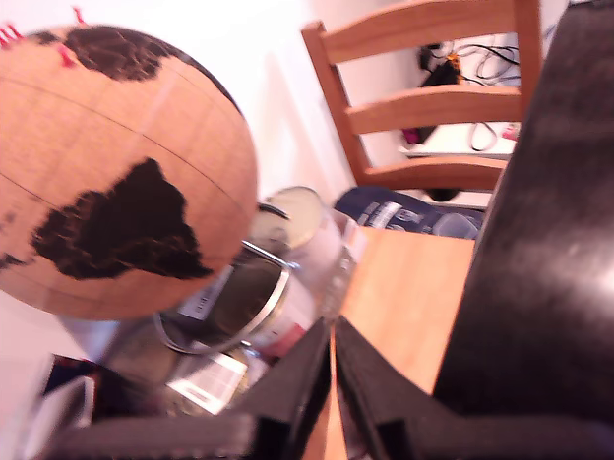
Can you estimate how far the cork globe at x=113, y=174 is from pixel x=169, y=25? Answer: About 413 mm.
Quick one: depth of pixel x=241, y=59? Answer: About 752 mm.
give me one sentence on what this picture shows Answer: A wrist camera view past dark gripper fingers of a wooden surface with a tan and black globe, glass jars with metal clasps, a large dark object on the right and a wooden chair behind.
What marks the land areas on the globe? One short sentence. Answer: The land areas are solid black shapes with thin lighter lines running through them.
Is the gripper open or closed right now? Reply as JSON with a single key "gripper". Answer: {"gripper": "closed"}
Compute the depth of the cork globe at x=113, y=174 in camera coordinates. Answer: About 310 mm.
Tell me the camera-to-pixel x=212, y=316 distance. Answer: About 535 mm.
